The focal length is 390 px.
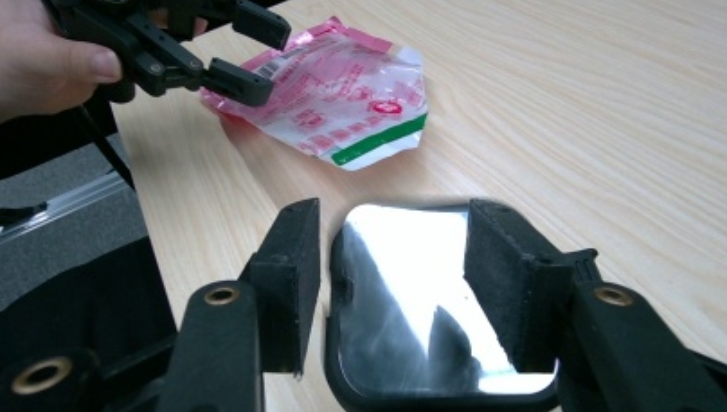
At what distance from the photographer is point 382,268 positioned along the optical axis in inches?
5.52

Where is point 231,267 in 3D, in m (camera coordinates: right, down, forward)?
(-0.084, 0.039, 0.247)

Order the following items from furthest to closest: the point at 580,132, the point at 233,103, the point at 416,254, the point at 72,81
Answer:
1. the point at 233,103
2. the point at 580,132
3. the point at 72,81
4. the point at 416,254

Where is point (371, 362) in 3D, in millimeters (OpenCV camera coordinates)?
(2, 49, 121)

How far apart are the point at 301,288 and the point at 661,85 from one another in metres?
0.350

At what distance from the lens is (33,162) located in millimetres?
1212

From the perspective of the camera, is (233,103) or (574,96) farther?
(233,103)

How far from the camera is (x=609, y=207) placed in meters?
0.242

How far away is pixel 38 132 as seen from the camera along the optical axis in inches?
45.07

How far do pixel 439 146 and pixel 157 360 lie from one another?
0.254m

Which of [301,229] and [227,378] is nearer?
[227,378]

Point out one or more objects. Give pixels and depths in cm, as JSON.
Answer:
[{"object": "bag", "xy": [341, 98], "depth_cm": 30.0}]

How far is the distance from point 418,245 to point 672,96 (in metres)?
0.280

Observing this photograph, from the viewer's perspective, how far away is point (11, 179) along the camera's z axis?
1271mm

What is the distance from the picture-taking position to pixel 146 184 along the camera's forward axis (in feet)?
0.994

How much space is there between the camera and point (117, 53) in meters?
0.228

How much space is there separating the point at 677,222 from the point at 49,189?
1546mm

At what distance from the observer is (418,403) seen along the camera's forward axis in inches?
4.44
